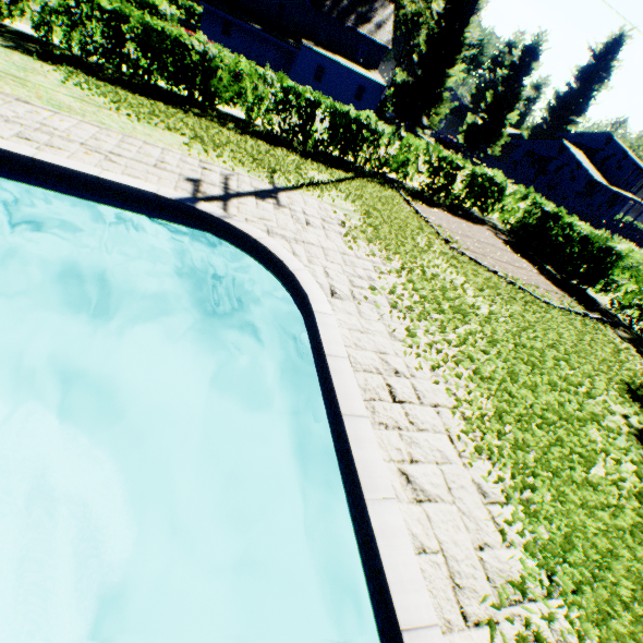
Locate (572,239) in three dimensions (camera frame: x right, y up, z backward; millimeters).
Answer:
(8813, 2890, -12456)

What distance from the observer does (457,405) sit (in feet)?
14.3

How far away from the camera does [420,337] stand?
5.33 m

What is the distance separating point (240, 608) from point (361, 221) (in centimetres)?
783

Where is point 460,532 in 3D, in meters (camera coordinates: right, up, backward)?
(1.20, -1.83, -3.06)

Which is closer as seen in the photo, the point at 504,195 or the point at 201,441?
the point at 201,441

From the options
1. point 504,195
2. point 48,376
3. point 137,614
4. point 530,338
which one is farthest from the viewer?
point 504,195

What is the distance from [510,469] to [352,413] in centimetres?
194

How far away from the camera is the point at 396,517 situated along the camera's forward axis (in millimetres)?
2877

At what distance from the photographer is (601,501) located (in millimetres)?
4075

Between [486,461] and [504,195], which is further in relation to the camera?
[504,195]

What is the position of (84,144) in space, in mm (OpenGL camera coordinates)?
(-4185, 3121, -6044)

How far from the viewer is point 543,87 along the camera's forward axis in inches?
2829

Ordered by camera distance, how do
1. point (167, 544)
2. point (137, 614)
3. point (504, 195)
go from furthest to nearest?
point (504, 195), point (167, 544), point (137, 614)

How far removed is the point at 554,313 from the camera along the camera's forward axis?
8.97m

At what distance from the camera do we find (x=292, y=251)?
6.01m

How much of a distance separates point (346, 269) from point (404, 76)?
39945mm

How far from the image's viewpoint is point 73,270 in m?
6.22

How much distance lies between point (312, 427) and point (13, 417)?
175 inches

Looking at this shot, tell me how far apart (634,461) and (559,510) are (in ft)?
7.57

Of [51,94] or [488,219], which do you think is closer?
[51,94]

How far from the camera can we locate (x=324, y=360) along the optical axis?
169 inches

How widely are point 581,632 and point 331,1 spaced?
171 ft
